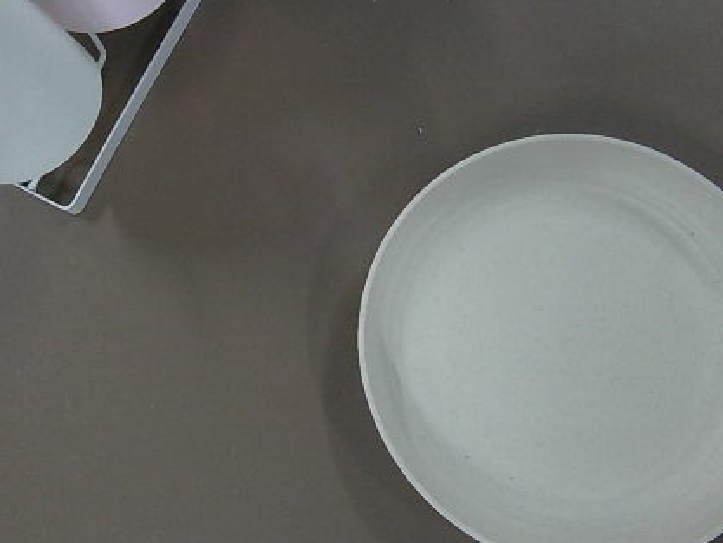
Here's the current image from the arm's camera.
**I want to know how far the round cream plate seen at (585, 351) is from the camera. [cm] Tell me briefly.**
The round cream plate seen at (585, 351) sits about 40.4 centimetres away.

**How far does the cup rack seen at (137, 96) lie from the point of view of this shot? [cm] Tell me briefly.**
Estimated at 42.0 centimetres.

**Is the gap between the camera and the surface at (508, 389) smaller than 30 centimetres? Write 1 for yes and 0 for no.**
0

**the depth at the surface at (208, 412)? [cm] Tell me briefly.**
It's about 40.6 centimetres away.

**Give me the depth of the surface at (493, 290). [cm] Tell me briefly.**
The depth is 40.9 centimetres.

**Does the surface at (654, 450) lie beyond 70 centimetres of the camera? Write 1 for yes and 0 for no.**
0

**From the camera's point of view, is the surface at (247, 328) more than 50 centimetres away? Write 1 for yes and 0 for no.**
0

